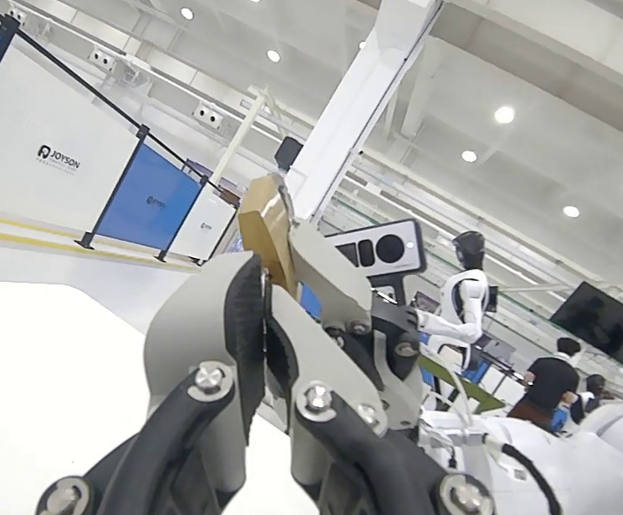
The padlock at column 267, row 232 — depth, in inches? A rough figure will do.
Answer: Close to 5 in.
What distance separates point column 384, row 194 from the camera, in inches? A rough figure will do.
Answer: Point column 384, row 194 sits about 231 in away.
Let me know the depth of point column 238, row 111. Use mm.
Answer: I'd estimate 5925 mm.
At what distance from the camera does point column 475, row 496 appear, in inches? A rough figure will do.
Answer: Roughly 3 in from the viewpoint.
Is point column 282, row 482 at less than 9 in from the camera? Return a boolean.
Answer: false
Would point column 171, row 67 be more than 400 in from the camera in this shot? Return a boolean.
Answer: false
